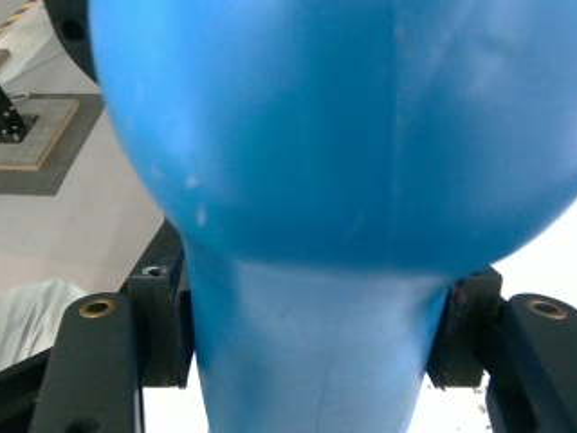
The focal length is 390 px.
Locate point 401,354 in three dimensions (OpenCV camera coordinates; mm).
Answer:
(20, 24, 71)

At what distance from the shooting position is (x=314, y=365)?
0.066 m

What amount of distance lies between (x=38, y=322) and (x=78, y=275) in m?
0.746

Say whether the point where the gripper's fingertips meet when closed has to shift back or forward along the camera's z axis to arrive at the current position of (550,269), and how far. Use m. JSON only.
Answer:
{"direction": "forward", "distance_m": 0.223}

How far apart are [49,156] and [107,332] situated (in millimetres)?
1558

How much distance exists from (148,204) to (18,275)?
420 millimetres

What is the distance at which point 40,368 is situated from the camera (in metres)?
0.064

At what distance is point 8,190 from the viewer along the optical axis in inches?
49.07

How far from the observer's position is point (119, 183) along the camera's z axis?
1287 mm

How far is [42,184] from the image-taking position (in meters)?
1.264

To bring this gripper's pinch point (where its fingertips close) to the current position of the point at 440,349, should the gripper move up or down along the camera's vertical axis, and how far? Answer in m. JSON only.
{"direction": "down", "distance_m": 0.021}

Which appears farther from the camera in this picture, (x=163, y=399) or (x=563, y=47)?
(x=163, y=399)

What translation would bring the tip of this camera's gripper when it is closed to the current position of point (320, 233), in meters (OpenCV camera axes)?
(0.003, -0.004, -0.067)

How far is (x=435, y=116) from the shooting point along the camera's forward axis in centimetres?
4.0

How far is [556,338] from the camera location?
0.212 feet

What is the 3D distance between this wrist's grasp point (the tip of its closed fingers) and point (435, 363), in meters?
0.048

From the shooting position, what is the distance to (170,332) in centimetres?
7.3

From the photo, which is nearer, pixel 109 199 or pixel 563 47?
pixel 563 47

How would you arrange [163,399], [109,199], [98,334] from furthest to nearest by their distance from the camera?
[109,199] > [163,399] > [98,334]

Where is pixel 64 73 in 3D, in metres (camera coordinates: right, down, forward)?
(-1.013, -0.648, 1.686)

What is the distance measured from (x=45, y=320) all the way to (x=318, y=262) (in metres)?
0.466

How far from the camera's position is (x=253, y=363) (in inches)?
2.69

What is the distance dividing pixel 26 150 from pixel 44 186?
0.191 metres

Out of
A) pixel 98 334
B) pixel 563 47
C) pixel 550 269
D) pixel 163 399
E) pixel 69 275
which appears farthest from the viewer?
pixel 69 275

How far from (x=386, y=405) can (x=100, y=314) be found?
58 mm

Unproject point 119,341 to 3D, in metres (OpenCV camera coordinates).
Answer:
(-0.026, 0.019, 0.059)

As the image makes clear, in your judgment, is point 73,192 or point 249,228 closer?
point 249,228
